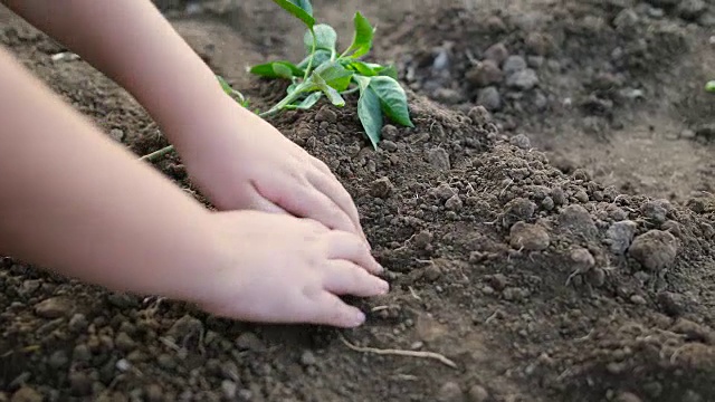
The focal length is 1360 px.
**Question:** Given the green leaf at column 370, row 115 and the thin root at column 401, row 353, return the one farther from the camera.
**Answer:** the green leaf

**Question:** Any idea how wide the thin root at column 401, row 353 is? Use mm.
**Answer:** 4 mm

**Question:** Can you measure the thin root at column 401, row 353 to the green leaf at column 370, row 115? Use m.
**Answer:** 0.23 m

